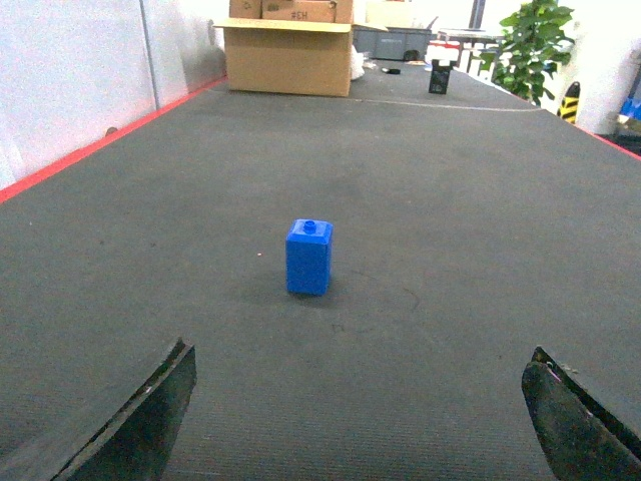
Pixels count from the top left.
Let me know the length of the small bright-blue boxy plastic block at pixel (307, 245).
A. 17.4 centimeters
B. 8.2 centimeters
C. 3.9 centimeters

B

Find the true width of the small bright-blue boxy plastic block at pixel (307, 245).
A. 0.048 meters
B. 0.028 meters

A

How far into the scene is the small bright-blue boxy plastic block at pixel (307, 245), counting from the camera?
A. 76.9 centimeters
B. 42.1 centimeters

B

